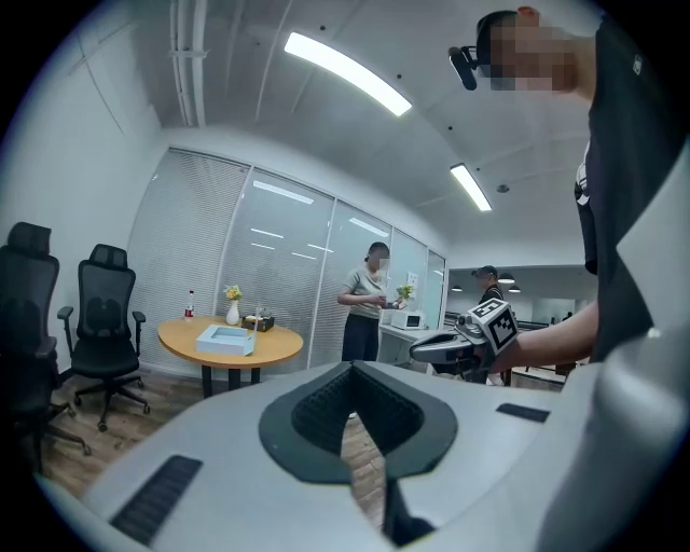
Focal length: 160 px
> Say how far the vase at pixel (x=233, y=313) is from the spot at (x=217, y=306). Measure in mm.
Close to 439 mm.
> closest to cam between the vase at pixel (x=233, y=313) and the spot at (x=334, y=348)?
The vase at pixel (x=233, y=313) sits closer.
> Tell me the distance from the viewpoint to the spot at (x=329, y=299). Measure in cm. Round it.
The camera is 199 cm from the spot at (x=329, y=299).
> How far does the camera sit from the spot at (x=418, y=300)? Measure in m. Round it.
2.94 m, roughly.
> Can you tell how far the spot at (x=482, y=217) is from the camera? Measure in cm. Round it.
Approximately 312 cm.
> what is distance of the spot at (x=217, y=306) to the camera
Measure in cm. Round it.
Approximately 136 cm.
